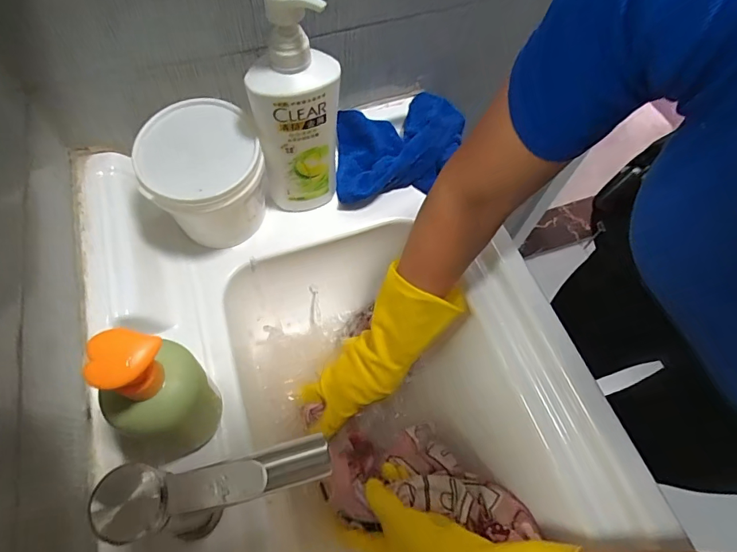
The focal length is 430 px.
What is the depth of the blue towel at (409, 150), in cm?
54.8
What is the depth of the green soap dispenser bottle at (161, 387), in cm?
31.0
